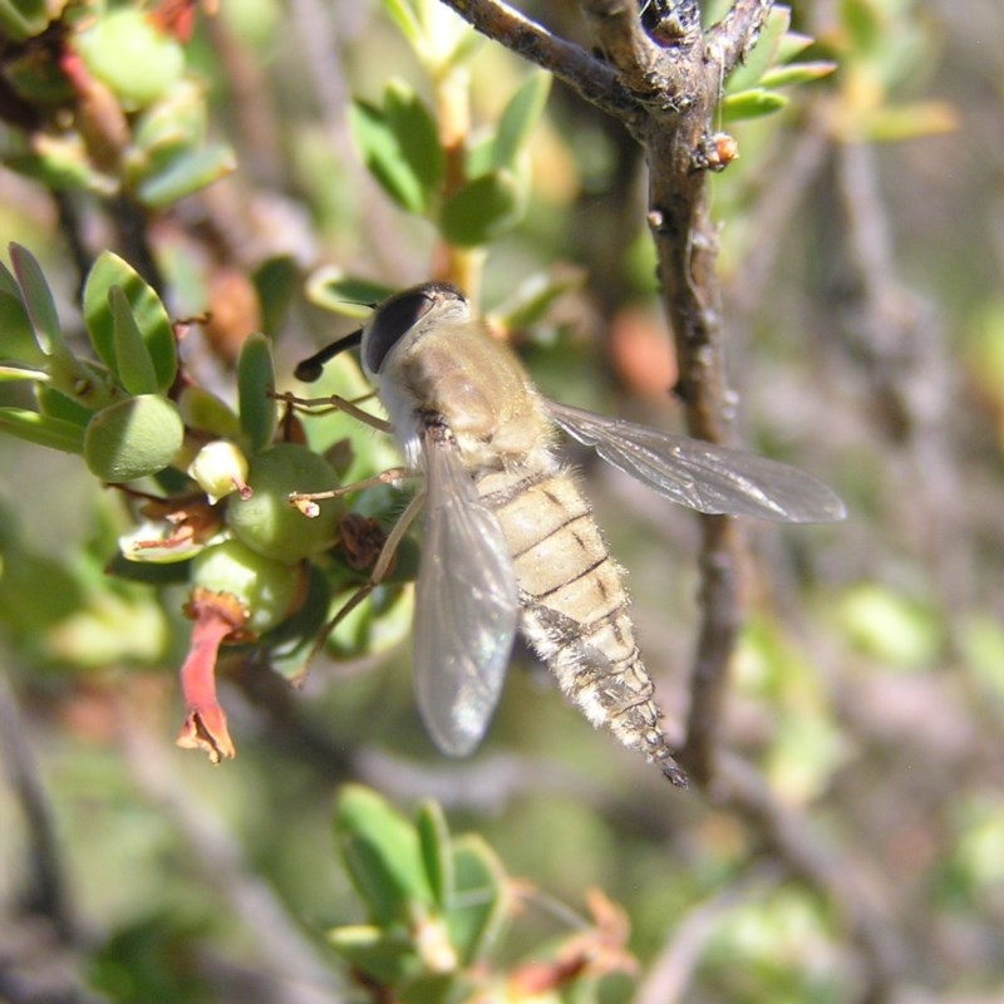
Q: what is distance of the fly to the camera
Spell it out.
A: Six centimetres.
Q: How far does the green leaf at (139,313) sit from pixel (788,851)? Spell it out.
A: Four centimetres.
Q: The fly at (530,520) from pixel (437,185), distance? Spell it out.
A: One centimetre.
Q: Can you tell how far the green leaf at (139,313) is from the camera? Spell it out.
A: Five centimetres.
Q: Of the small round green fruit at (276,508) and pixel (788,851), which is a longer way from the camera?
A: Pixel (788,851).
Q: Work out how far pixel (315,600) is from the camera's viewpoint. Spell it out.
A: Six centimetres.
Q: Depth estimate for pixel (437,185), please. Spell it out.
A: Six centimetres.
